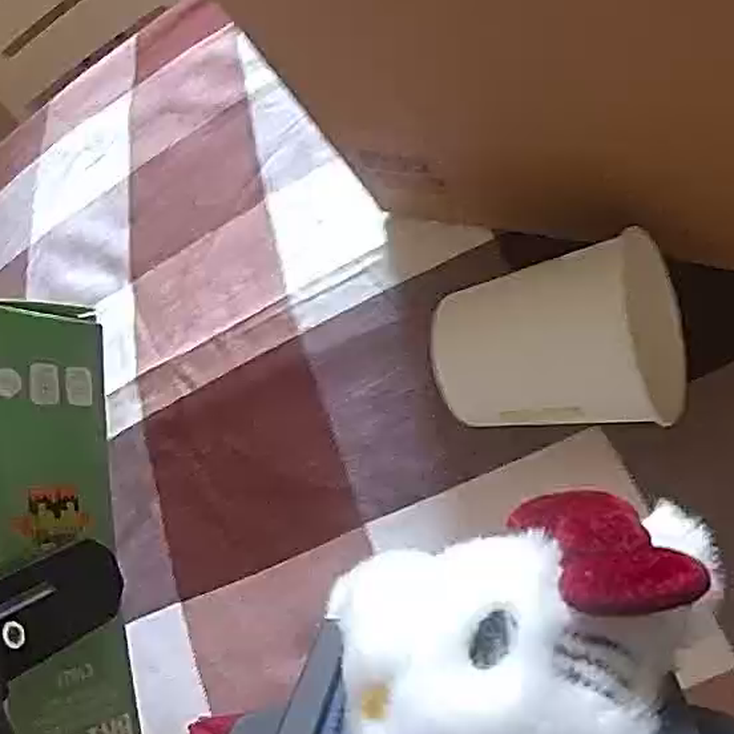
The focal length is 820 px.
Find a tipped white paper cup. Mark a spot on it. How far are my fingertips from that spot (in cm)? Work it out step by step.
Where the fingertips would meet: pixel (489, 649), depth ≈ 12.9 cm
Tipped white paper cup: pixel (568, 342), depth ≈ 26.7 cm
Forward = object depth − fingertip depth = 26.7 − 12.9 = 13.8 cm
Right of the fingertips ≈ 2.7 cm
Down from the fingertips ≈ -6.4 cm
Total distance = √(forward² + right² + down²) = √(13.8² + 2.7² + (-6.4)²) = 15.4 cm
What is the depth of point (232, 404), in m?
0.39
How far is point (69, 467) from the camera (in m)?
0.16
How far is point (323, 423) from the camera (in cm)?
36.4
